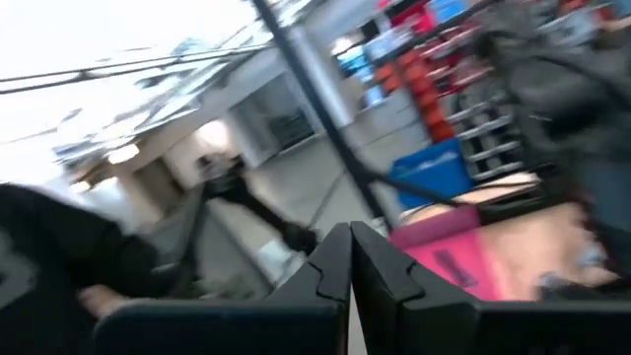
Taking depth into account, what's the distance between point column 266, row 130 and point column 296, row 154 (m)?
0.67
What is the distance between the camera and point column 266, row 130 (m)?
5.61
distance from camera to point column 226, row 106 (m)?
5.55
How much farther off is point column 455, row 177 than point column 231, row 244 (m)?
0.71
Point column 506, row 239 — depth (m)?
0.64
